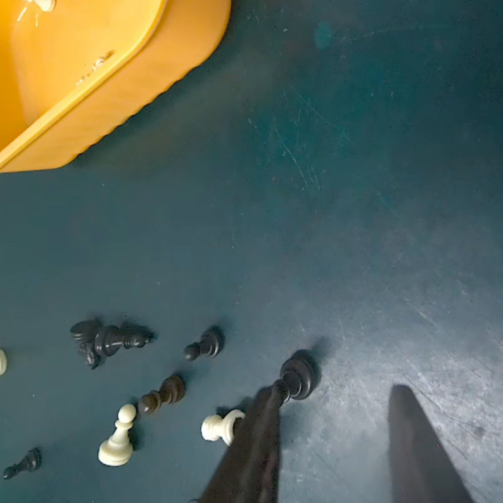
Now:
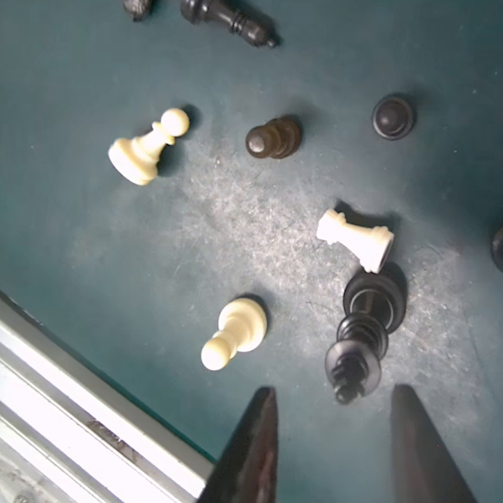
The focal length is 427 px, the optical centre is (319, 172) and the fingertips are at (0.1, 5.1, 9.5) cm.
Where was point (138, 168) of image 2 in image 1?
[114, 455]
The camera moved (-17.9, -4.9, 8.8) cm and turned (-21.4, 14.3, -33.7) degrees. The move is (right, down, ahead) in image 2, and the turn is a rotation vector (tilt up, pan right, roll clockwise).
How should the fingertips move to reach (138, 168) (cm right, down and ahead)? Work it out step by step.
Match in image 1: (114, 455)
Lens distortion: small
With the camera's turn undone = (114, 455) rotated by (21.4, -14.3, 33.7) degrees = (-94, 109)
Parallax in x = -94 − 138 = -232 px
Pixels from centre = -94 − 319 = -413 px
Depth = (focal length × move right − pixels from centre × move ahead) ÷ parallax = (427 × (-17.9) − (-413) × 8.8) ÷ (-232) = (-7643.3 − (-3634.4)) ÷ (-232) = -4008.9 ÷ (-232) = 17.3 cm
Right of the camera = (x − centre x) × depth ÷ focal length = (138 − 319) × 17.3 ÷ 427 = -7.3 cm
Down from the camera = (y − centre y) × depth ÷ focal length = (168 − 172) × 17.3 ÷ 427 = -0.2 cm
From the fingertips = (right, down, depth) − fingertips = (-7.3, -0.2, 17.3) − (0.1, 5.1, 9.5) = (-7.4, -5.3, 7.8) cm
If I closed now, would that point be between the fingertips? no
